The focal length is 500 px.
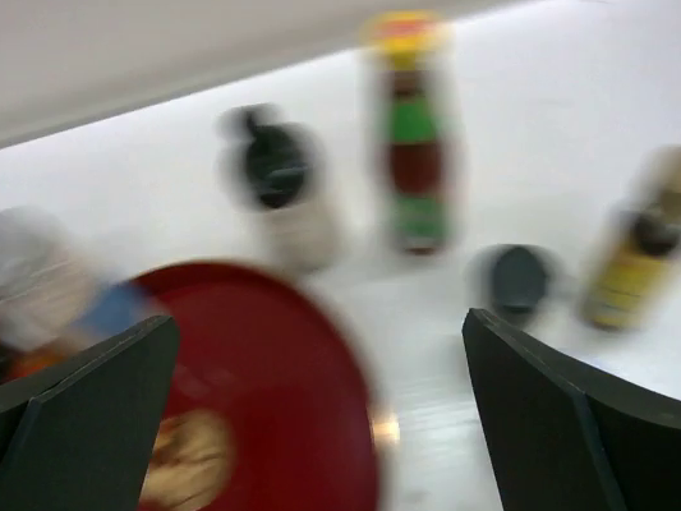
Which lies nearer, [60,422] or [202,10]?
[60,422]

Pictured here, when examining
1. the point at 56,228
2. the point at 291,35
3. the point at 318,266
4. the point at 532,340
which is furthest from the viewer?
the point at 291,35

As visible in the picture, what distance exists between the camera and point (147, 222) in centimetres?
47.1

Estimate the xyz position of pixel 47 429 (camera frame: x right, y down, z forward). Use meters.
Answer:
(-0.049, 0.029, 0.083)

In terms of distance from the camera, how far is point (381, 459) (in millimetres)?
325

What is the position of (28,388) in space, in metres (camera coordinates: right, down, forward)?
(-0.057, 0.024, 0.090)

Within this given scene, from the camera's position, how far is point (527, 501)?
3.95 inches

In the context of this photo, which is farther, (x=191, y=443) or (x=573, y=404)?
(x=191, y=443)

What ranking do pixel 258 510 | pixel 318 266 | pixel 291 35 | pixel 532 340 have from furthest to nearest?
pixel 291 35 → pixel 318 266 → pixel 258 510 → pixel 532 340

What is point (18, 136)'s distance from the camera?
582 millimetres

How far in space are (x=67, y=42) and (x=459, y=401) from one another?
1.663 ft

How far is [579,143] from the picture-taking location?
1.366 ft

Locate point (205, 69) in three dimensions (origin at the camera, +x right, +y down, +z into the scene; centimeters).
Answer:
(-15.1, -20.7, 55.7)

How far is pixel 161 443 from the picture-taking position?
1.180ft

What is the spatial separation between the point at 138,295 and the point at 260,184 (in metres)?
0.167

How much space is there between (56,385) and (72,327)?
0.259 meters

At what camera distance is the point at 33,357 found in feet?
1.007

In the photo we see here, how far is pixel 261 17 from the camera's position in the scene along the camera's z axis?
0.514 metres

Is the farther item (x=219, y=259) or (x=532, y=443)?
(x=219, y=259)

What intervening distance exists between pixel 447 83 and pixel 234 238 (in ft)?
0.813

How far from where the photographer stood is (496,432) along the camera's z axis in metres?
0.120

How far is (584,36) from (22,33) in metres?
0.547

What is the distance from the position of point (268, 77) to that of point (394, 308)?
301mm
